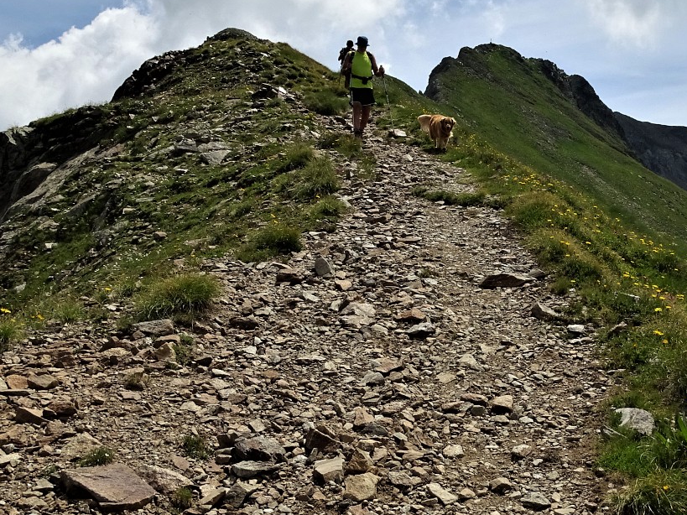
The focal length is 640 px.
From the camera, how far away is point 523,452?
816 centimetres

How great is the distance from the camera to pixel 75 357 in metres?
9.76

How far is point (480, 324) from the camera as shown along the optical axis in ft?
38.3

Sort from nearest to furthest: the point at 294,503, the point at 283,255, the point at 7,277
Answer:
the point at 294,503 < the point at 283,255 < the point at 7,277

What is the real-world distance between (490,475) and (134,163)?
20.8 metres

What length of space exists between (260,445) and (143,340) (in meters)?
3.56

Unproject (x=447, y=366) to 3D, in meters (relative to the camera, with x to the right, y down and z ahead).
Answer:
(1.67, 1.76, 10.35)

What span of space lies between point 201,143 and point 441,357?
1713 cm

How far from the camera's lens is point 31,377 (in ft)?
29.4

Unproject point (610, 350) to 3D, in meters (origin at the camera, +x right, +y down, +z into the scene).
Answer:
(4.16, 1.46, 10.19)

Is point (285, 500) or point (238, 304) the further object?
point (238, 304)

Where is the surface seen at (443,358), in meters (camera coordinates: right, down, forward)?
(1.63, 1.67, 10.56)

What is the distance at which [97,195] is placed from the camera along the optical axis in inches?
897

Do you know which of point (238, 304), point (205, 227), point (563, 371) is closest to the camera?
point (563, 371)

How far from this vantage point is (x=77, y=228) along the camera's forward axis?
71.3 ft

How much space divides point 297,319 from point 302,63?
2648 centimetres

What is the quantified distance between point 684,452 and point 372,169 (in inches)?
541

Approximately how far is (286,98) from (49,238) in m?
12.2

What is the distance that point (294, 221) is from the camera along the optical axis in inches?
628

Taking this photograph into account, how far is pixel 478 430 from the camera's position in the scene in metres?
8.68

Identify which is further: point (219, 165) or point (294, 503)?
point (219, 165)

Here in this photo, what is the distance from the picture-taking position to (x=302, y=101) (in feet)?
94.2
